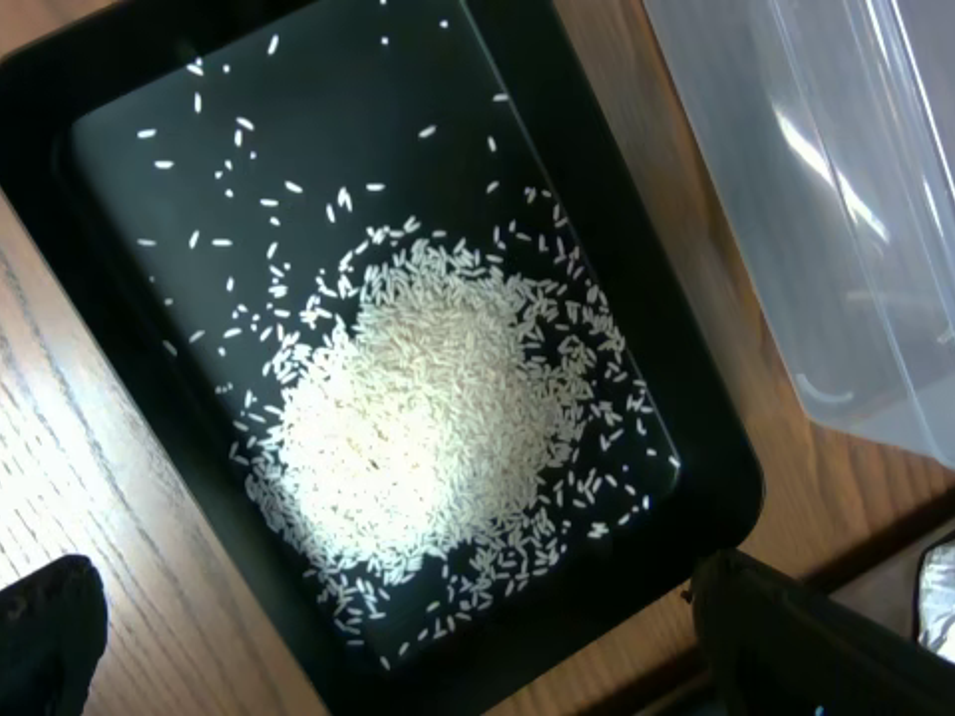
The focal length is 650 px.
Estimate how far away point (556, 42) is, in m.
0.227
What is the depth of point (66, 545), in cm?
24.3
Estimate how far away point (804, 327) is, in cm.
26.8
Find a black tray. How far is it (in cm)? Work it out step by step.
Location: (56, 108)
Edges: (159, 437), (617, 153)
Apparent span = sqrt((617 - 159)^2 + (437 - 153)^2) = 539 px
Actual span ≈ 19.4 cm
Depth = focal length * actual span / apparent span = 650 * 19.4 / 539 = 23.4 cm
